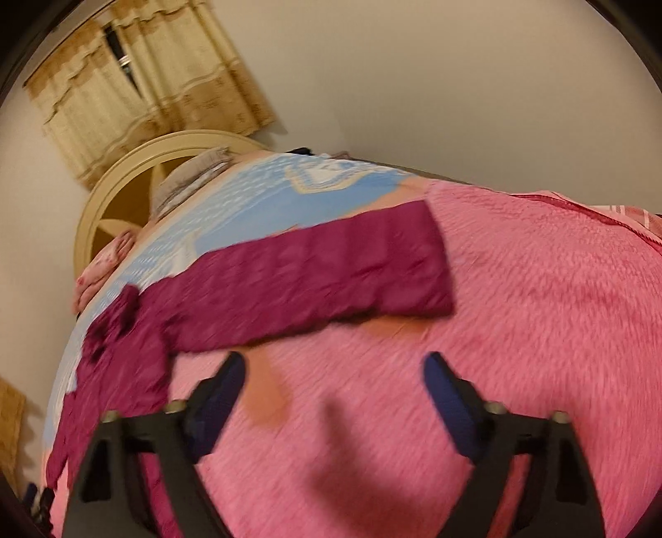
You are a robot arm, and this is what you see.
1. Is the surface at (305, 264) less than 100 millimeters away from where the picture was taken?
No.
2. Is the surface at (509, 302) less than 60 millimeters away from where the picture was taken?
No.
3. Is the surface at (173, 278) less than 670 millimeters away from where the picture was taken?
Yes.
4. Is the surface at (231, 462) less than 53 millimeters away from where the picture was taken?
No.
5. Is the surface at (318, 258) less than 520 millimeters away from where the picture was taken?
Yes.
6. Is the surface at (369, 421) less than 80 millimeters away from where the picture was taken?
No.
